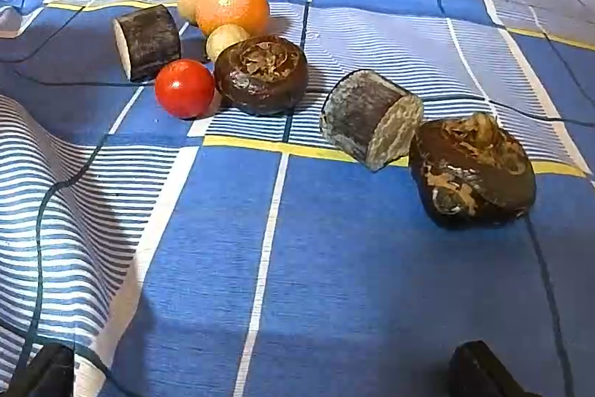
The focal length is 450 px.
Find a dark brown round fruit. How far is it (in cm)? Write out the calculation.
Pixel: (262, 75)
Endpoints: (215, 81), (307, 70)
Span in the image = sqrt((307 - 215)^2 + (81 - 70)^2) = 93 px
Physical span: about 4.0 cm
Distance from the camera = focal length * physical span / span in the image = 450 * 4.0 / 93 = 19.4 cm
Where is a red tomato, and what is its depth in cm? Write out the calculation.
Pixel: (185, 88)
Endpoints: (156, 101), (214, 80)
Span in the image = sqrt((214 - 156)^2 + (101 - 80)^2) = 62 px
Physical span: about 2.6 cm
Distance from the camera = focal length * physical span / span in the image = 450 * 2.6 / 62 = 18.9 cm
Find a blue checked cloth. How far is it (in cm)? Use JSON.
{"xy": [346, 287], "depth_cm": 12.9}
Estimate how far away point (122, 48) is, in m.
0.21
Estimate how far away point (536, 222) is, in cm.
14.2
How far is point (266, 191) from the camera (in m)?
0.16
